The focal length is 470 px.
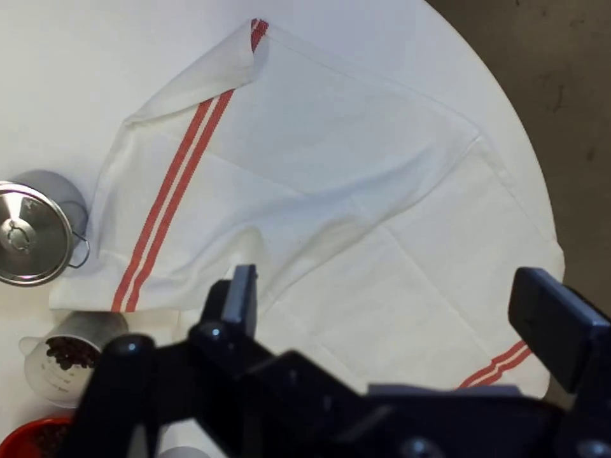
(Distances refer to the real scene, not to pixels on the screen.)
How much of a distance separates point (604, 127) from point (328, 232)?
111.5 cm

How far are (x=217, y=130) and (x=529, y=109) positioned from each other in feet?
3.41

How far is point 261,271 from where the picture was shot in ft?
1.65

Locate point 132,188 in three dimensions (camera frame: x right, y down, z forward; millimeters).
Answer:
(-182, -42, 486)

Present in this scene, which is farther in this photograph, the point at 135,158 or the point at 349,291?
the point at 349,291

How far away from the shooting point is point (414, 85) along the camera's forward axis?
477 millimetres

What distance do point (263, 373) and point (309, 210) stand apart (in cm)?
41.0

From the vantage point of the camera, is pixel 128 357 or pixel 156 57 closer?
pixel 128 357

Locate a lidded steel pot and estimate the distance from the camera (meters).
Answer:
(16, 235), 0.423 meters

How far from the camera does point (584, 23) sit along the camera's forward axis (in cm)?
118.1

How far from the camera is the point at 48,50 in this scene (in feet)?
1.45

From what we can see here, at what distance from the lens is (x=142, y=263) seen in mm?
499

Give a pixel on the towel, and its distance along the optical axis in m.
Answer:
[331,159], 0.493 m

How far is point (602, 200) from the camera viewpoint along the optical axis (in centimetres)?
133.0

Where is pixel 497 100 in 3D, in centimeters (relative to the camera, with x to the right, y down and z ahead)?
(19.7, -13.2, 48.7)

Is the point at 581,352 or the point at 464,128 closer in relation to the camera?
the point at 581,352

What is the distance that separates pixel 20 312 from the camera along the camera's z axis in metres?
0.52

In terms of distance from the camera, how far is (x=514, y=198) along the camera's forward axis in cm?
51.8

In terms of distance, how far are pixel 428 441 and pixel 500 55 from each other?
1.30m
